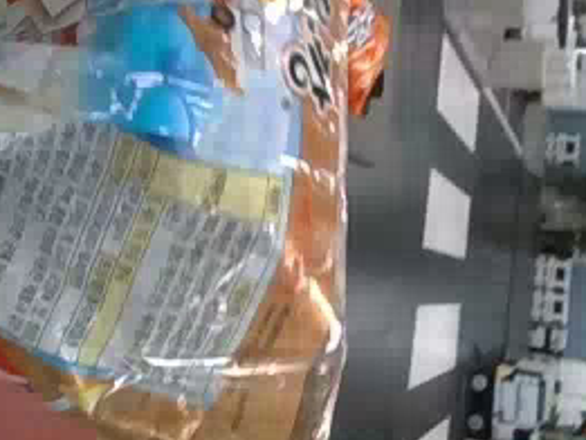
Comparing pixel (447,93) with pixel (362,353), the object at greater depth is pixel (447,93).
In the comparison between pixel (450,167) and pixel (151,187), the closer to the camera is pixel (151,187).
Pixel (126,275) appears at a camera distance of 0.20 meters.
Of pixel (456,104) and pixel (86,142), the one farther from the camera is pixel (456,104).
